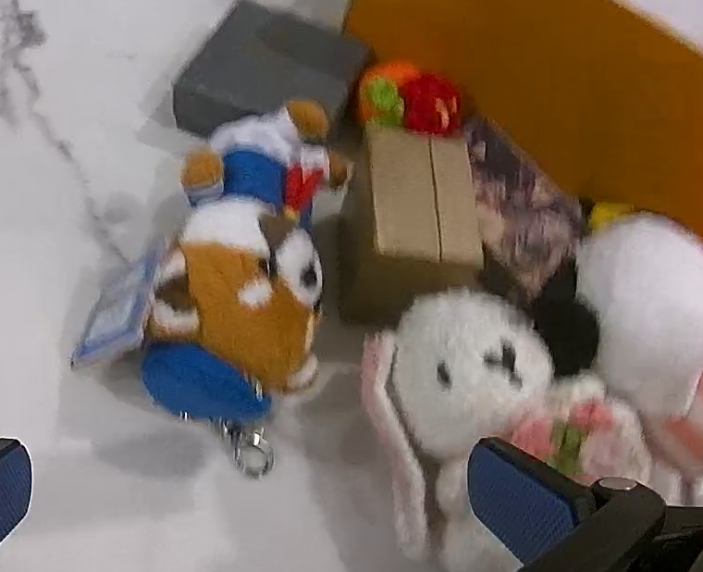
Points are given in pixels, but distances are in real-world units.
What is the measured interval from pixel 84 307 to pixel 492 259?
17.3 centimetres

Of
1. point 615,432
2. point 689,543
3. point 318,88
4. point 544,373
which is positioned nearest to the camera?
point 689,543

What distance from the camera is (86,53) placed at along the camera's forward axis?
1.092ft

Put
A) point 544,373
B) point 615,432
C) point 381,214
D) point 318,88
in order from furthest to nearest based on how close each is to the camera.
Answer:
point 318,88 → point 381,214 → point 544,373 → point 615,432

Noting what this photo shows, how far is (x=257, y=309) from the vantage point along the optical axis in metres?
0.217

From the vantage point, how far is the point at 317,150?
0.905 ft

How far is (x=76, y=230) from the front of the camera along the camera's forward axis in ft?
0.919

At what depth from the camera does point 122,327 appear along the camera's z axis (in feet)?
0.707

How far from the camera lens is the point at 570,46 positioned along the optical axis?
0.285 meters

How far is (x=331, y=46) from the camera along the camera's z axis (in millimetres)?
323

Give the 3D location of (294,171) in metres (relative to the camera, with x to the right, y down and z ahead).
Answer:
(-0.021, -0.043, 0.260)

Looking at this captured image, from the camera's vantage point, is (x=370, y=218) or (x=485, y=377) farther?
(x=370, y=218)

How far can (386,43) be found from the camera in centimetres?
32.7

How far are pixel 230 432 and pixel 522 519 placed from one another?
0.154 metres

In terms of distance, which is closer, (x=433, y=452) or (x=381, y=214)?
(x=433, y=452)

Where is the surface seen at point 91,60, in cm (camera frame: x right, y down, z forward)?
(-13.4, -11.9, 33.1)

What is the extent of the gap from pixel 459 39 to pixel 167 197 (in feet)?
0.506

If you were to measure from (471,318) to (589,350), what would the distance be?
0.167 ft

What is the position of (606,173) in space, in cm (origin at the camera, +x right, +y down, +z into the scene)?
(13.0, -5.6, 33.1)

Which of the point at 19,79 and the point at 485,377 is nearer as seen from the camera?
the point at 485,377

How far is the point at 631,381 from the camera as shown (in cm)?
24.2

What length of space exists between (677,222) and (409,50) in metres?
0.164

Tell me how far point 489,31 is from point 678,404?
0.180m
